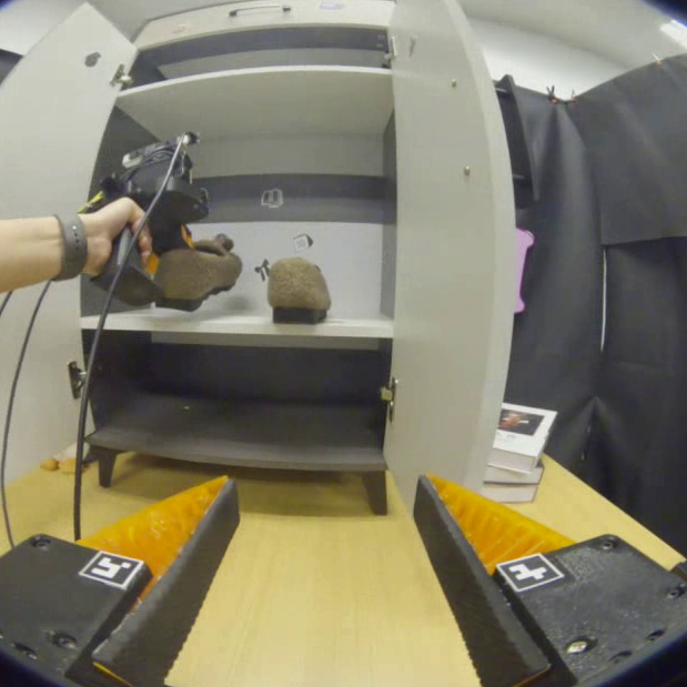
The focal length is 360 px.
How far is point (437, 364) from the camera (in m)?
0.288
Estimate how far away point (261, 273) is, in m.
0.714
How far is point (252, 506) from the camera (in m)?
0.497
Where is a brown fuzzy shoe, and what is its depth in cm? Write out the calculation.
Location: (296, 294)
Edges: (268, 290), (327, 290)
Apparent size = 327 - 268 = 59 px
Real size ≈ 7.1 cm
Distance from the camera = focal length · real size / apparent size = 360 · 7.1 / 59 = 43.3 cm
